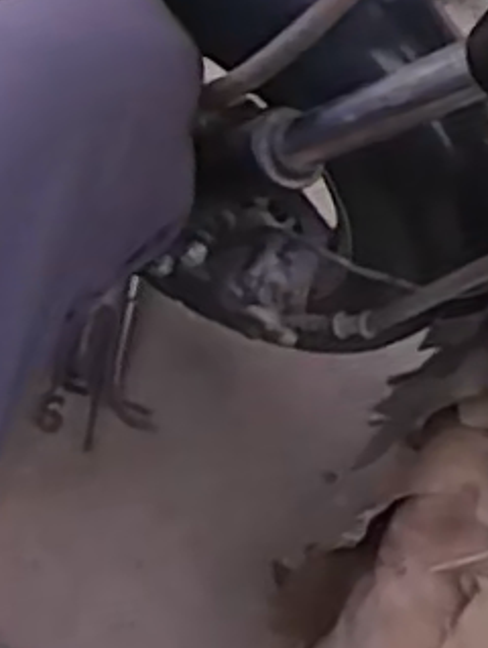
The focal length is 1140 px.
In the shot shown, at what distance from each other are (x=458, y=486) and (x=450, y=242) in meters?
0.178

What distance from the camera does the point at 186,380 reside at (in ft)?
3.205

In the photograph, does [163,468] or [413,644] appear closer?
[413,644]

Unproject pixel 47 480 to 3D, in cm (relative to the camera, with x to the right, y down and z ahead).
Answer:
(-16.0, 12.5, 94.0)

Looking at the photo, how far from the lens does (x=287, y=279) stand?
684mm

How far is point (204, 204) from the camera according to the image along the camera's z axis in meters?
0.657

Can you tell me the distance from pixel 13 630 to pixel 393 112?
570 mm

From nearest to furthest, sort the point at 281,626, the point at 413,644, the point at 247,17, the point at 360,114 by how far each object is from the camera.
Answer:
the point at 360,114 < the point at 247,17 < the point at 413,644 < the point at 281,626

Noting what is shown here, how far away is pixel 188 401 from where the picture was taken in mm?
973

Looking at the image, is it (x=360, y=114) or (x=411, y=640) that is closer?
(x=360, y=114)

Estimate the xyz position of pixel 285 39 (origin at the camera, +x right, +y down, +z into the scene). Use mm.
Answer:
(21, -138, 542)

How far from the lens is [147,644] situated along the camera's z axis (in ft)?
2.979

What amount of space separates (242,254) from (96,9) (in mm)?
210

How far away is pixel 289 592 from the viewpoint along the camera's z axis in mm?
797

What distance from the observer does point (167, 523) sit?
3.093 feet

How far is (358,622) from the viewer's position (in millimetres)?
706

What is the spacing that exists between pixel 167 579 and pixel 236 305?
31.4cm

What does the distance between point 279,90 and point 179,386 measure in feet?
1.388

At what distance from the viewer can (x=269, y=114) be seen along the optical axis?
0.574 metres

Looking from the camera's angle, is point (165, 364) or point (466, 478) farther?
point (165, 364)

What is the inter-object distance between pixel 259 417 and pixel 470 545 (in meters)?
0.292

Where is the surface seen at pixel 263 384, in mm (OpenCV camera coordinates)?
(16, 50, 982)

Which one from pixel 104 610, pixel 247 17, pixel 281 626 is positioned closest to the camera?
pixel 247 17
